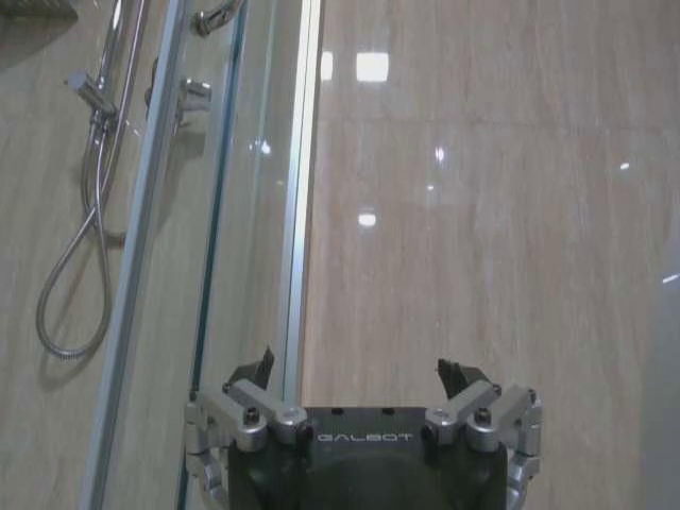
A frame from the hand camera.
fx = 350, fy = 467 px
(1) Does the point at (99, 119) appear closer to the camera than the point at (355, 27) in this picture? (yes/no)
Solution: yes
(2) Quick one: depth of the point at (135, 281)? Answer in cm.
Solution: 24.1 centimetres
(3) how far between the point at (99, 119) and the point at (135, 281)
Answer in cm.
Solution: 58.5 centimetres
